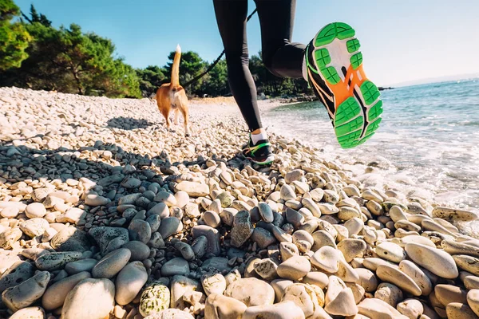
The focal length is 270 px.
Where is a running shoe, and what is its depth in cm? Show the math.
Position in the image: (343, 84)
Edges: (324, 27), (362, 142)
Size in the image = sqrt((362 - 324)^2 + (142 - 27)^2) = 121 px
Real size: about 26.0 cm
Distance from the camera = focal length * real size / size in the image = 270 * 26.0 / 121 = 58.0 cm
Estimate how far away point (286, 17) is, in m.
0.692
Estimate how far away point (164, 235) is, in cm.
55.8
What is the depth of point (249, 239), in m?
0.570
